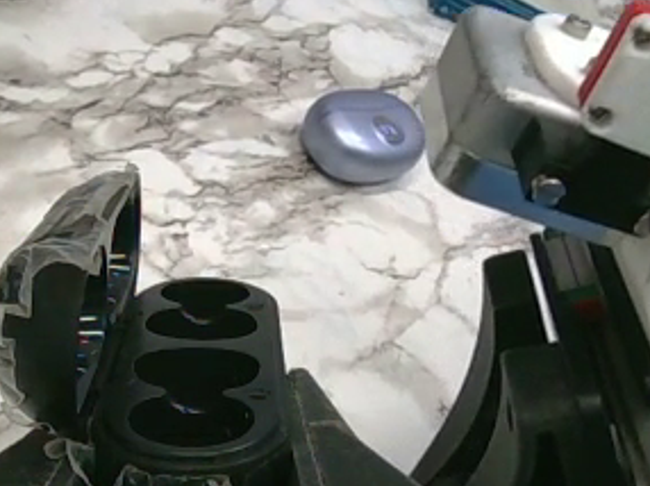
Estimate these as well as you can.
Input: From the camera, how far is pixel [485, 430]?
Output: 0.224 metres
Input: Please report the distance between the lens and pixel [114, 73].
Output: 0.398 metres
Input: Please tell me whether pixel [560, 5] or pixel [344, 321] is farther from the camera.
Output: pixel [560, 5]
